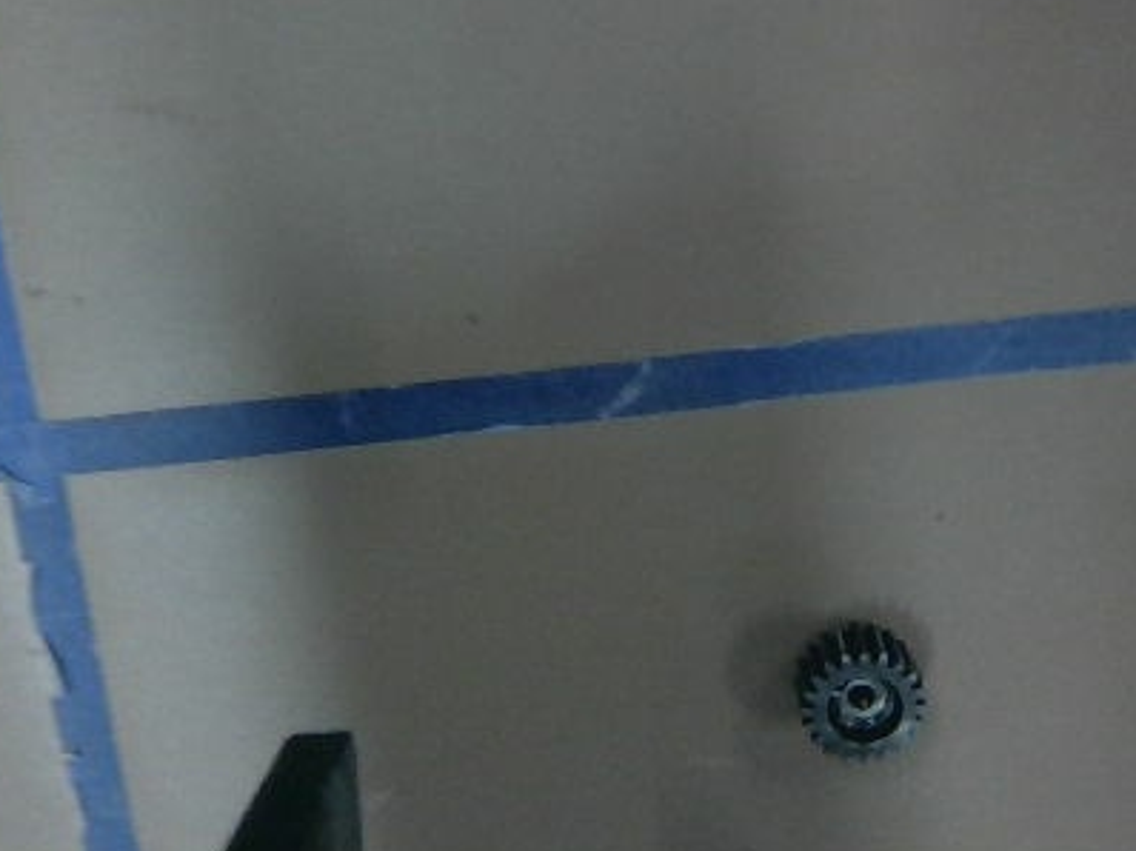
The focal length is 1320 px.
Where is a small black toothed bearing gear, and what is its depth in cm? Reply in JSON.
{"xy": [860, 689], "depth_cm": 23.4}
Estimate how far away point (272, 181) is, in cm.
21.6
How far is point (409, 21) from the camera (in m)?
0.210
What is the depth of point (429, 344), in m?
0.222
